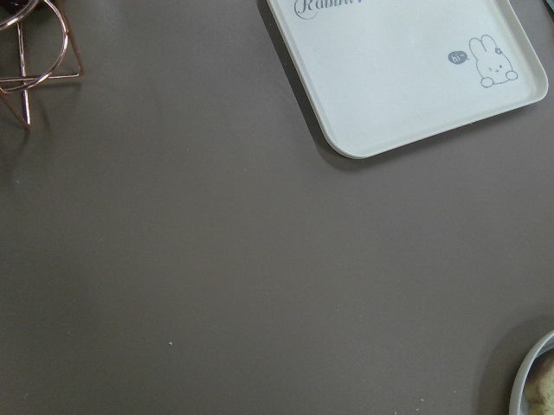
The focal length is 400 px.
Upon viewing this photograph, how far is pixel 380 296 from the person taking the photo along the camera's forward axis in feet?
1.193

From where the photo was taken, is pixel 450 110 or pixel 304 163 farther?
pixel 450 110

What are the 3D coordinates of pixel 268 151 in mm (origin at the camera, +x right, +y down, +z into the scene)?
(-8, -53, 367)

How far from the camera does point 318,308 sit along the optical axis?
1.131ft

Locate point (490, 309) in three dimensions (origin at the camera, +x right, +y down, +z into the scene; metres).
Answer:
(0.208, 0.098, 0.393)

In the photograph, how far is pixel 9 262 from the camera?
0.289 meters

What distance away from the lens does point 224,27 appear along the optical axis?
38.5 centimetres

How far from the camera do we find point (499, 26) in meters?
0.490

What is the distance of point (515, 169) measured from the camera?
1.460 ft

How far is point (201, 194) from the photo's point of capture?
34.0 cm

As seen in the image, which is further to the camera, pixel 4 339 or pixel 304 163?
pixel 304 163

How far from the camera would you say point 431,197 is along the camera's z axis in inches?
15.94

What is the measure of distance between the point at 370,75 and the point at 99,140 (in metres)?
0.271

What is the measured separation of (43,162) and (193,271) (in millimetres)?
143

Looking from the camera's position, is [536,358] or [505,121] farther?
[505,121]

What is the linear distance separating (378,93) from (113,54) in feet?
0.837

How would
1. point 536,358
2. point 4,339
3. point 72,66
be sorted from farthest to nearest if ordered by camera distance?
point 536,358 > point 72,66 > point 4,339

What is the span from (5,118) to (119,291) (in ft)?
0.530

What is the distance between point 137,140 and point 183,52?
0.317ft

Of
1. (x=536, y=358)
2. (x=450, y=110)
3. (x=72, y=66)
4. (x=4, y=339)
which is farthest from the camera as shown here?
(x=450, y=110)

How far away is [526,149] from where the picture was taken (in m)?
0.457

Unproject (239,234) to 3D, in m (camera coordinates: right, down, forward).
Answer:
(-0.032, 0.021, 0.341)

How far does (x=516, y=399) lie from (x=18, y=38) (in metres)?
0.526
